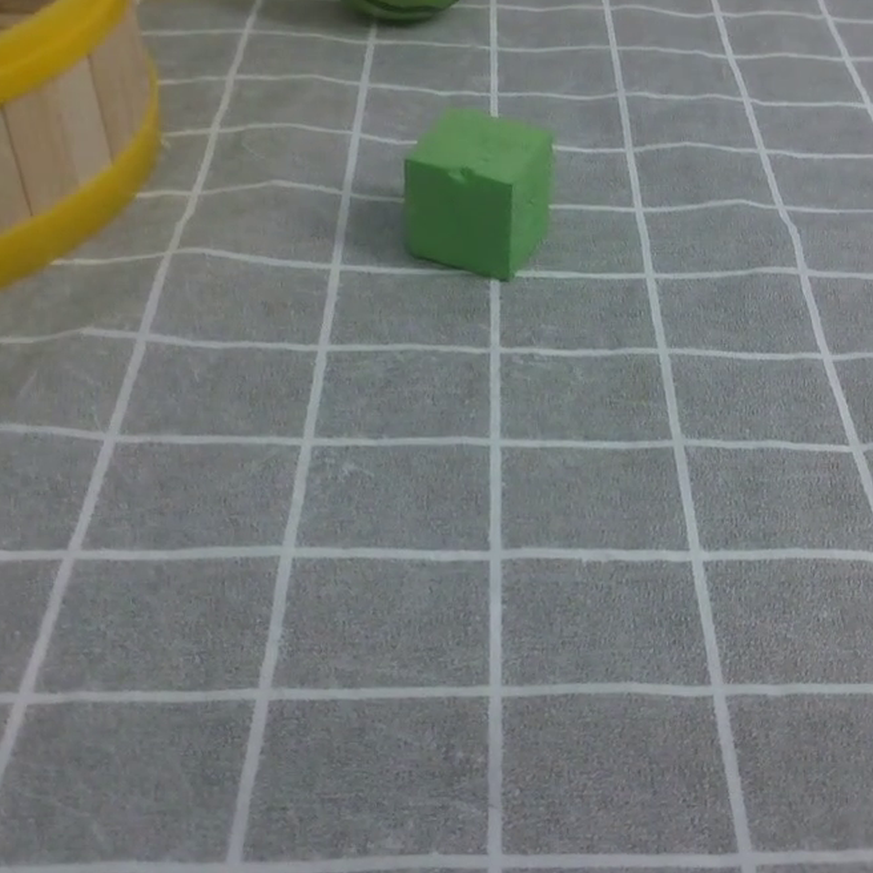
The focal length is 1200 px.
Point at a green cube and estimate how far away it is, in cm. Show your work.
Location: (478, 190)
Opposite edges: (459, 268), (494, 116)
Apparent size = √((494 - 459)² + (268 - 116)²) = 156 px
Physical size ≈ 4.7 cm
Depth = focal length · physical size / apparent size = 1200 · 4.7 / 156 = 36.2 cm
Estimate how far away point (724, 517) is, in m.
0.298
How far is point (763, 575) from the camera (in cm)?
28.4
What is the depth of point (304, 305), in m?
0.352
